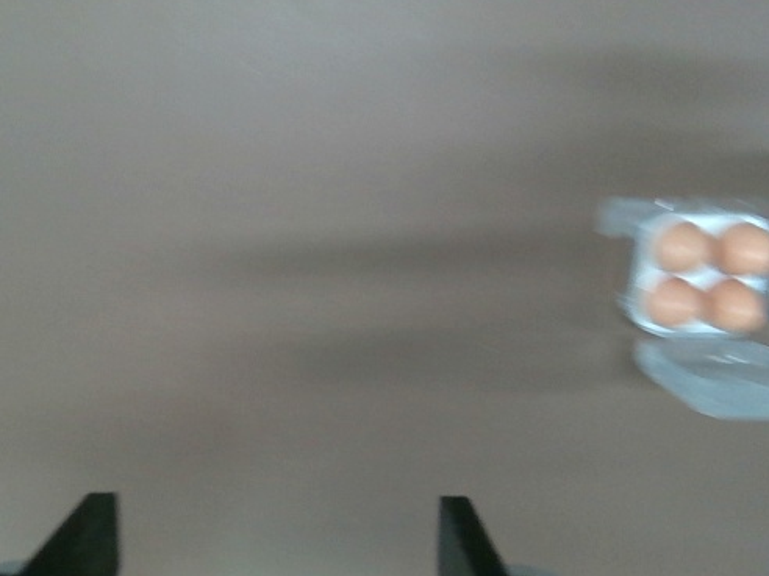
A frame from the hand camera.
* **lateral correction for the box located at (704, 280):** Right 31.3 cm
* **Vertical gripper aim correction toward the box located at (704, 280) (wrist cam):** Up
* **the box located at (704, 280) ahead of fingertips along the gripper's pointing direction:** 31.2 cm
